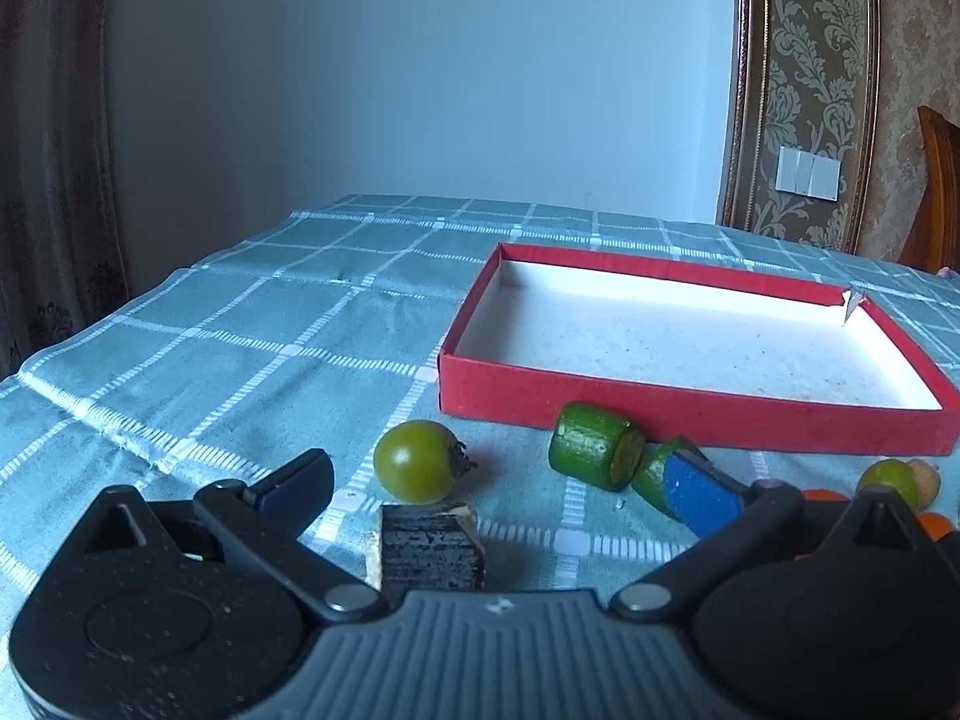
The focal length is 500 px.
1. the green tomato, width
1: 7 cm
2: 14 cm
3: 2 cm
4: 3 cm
4
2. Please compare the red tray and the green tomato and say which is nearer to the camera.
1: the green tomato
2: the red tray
1
